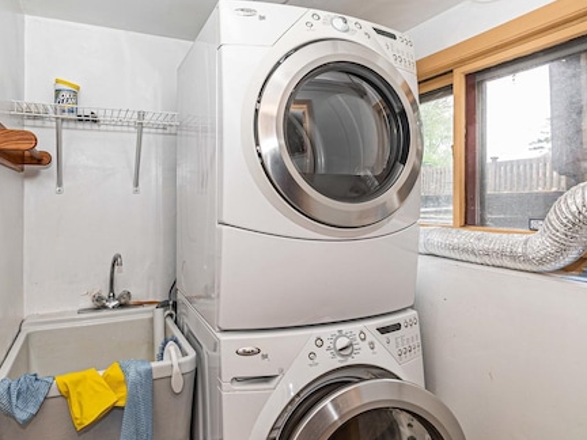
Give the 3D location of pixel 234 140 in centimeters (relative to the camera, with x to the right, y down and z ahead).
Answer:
(-19, -25, 116)

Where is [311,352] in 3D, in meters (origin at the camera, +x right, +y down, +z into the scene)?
(0.05, 0.43, 1.27)

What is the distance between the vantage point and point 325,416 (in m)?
1.13

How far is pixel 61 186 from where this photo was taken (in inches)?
72.5

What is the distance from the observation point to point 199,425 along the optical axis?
4.62ft

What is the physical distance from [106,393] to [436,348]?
1291mm

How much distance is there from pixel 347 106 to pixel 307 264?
0.59 m

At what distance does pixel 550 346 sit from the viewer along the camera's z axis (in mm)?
1282

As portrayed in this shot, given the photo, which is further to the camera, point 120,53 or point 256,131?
point 120,53

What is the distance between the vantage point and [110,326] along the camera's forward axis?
6.02 ft

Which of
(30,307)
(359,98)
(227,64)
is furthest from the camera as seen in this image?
(30,307)

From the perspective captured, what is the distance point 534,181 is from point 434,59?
755 millimetres

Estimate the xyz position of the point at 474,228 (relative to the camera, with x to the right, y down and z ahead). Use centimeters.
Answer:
(79, 3, 173)

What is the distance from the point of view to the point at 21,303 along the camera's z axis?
1709 millimetres

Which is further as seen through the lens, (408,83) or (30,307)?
(30,307)

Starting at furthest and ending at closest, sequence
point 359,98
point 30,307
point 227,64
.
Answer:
point 30,307, point 359,98, point 227,64

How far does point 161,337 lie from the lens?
182 cm

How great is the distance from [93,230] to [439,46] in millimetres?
1988

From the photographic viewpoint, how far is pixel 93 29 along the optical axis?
74.4 inches

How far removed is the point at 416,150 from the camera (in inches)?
55.5

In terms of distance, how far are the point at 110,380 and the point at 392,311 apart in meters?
1.05

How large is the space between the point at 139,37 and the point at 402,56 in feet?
4.76

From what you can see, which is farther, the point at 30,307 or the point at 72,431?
the point at 30,307
